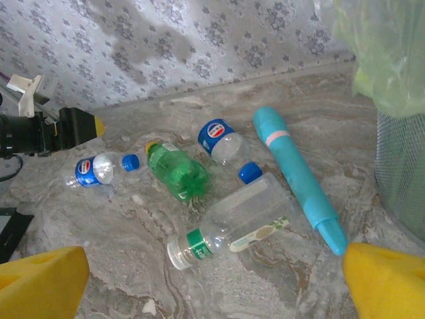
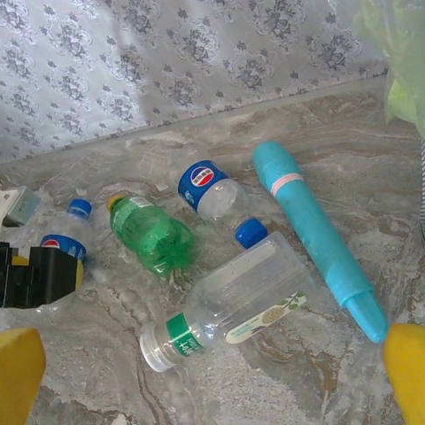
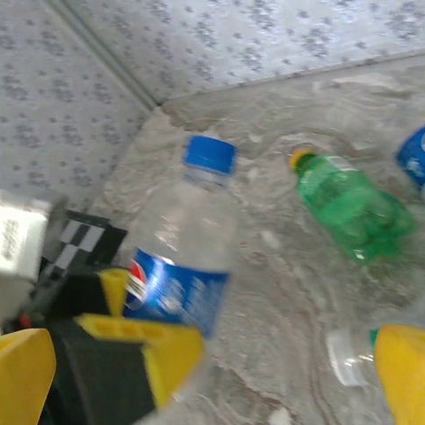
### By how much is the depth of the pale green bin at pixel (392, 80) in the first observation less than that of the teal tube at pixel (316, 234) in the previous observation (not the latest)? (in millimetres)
209

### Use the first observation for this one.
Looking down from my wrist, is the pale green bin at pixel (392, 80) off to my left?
No

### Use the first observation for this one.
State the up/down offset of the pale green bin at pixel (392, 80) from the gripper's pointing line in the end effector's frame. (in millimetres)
56 up

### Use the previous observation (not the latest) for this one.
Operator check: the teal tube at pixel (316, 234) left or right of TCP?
right

